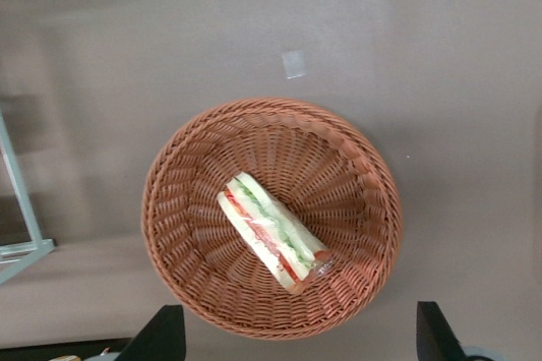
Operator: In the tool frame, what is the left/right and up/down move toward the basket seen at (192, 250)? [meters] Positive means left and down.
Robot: [0.157, 0.112]
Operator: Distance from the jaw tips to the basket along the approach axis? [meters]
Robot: 0.324
